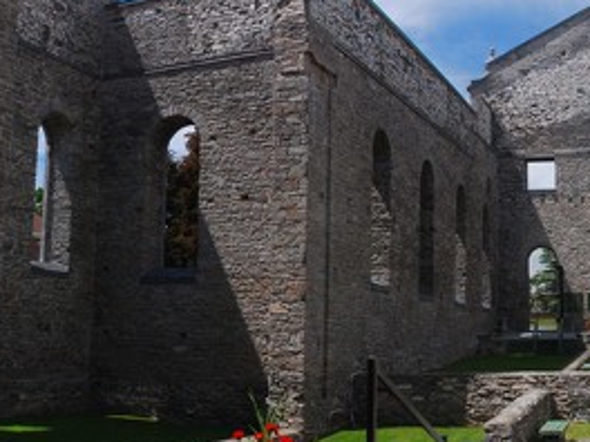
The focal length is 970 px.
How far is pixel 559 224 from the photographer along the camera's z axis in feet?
96.7

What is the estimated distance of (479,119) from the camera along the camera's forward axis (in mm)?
28193

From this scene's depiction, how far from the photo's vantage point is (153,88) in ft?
58.1

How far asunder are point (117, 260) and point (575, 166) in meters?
16.6

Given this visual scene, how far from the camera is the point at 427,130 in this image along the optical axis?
70.6ft

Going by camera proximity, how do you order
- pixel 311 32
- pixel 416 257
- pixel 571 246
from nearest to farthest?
pixel 311 32 → pixel 416 257 → pixel 571 246

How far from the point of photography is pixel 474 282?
25.4 metres

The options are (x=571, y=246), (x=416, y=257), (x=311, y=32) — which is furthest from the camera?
(x=571, y=246)

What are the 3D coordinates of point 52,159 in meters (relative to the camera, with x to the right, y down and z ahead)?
(-3.61, -1.00, 17.88)

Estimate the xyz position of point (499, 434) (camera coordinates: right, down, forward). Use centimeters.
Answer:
(256, 273, 1225)

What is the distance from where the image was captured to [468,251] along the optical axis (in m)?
25.4

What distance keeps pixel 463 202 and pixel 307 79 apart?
1101cm

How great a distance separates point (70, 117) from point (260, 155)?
3423 mm

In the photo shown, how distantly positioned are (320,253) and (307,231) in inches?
21.7

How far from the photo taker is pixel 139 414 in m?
17.0

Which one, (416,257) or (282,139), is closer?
(282,139)

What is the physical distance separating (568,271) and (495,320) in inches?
119

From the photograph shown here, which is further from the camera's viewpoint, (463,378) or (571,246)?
(571,246)

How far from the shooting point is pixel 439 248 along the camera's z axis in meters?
21.8

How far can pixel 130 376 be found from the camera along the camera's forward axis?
670 inches

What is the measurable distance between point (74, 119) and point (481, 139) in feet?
43.6

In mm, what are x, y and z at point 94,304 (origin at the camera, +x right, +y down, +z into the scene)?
(-2957, 1358, 17652)
